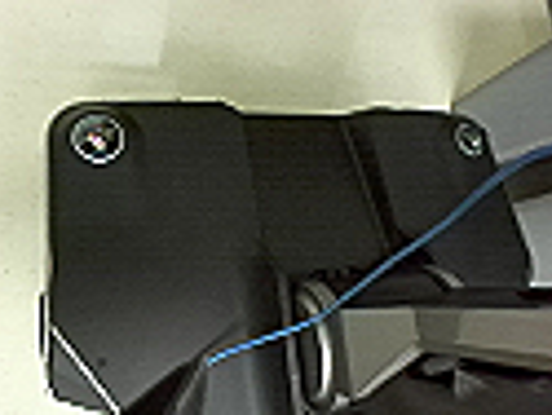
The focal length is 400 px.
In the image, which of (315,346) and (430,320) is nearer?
(430,320)

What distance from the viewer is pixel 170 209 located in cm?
44.3

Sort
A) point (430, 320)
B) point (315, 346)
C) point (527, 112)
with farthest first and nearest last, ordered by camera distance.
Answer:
1. point (527, 112)
2. point (315, 346)
3. point (430, 320)

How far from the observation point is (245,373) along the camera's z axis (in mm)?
406

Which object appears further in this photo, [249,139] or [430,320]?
[249,139]

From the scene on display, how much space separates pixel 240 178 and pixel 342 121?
226mm

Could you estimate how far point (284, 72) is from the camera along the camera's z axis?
0.90 meters

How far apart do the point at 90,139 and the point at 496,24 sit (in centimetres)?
124.1

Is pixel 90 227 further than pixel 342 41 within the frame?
No

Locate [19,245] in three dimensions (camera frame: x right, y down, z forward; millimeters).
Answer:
(-417, 61, 641)

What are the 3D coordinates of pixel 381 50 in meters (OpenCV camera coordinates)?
(0.266, -0.395, 1.018)

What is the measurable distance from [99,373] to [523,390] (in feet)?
1.13

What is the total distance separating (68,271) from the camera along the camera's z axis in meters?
0.40

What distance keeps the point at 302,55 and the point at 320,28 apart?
93 millimetres

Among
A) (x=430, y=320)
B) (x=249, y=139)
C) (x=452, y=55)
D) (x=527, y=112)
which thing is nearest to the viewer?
(x=430, y=320)

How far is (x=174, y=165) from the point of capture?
459mm

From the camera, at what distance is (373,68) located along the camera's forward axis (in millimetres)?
996

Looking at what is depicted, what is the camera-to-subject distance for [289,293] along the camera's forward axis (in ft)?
1.33

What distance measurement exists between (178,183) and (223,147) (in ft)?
0.23

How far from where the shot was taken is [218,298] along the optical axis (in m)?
0.42

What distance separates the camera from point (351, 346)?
345mm

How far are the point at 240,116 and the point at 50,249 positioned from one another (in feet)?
0.86

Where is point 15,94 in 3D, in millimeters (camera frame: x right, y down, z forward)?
(-452, -196, 683)
